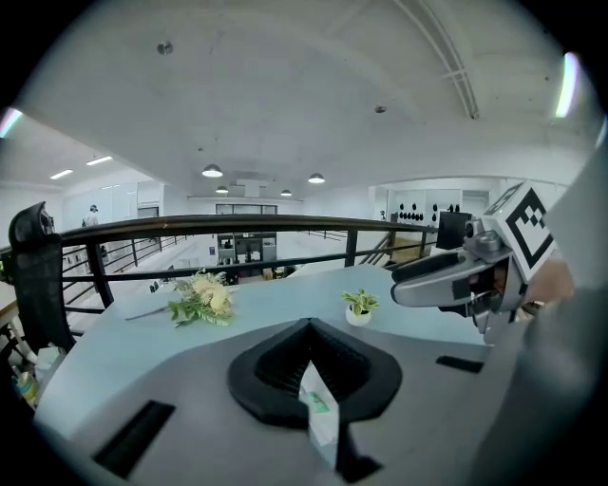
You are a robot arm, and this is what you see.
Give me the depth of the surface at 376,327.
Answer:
0.30 m
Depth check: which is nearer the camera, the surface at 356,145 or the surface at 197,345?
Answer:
the surface at 197,345
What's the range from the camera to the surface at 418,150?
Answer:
2.31 m
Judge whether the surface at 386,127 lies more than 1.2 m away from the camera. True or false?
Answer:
true
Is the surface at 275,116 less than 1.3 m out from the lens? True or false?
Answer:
false
